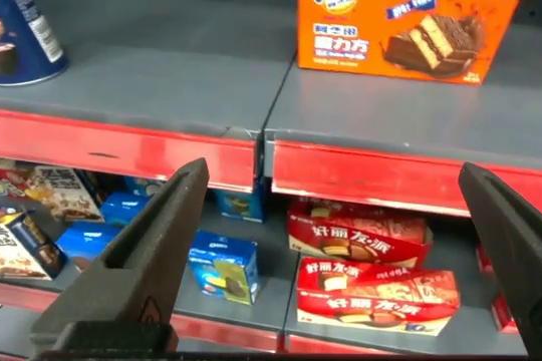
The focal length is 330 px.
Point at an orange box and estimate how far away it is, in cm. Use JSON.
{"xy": [416, 39], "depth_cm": 25.0}
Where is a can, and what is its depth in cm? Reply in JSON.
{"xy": [29, 58], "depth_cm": 25.4}
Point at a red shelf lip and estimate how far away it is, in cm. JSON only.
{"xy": [120, 149], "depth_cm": 23.5}
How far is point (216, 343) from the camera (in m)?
0.541
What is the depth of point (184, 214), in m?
0.097
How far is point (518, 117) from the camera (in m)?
0.237
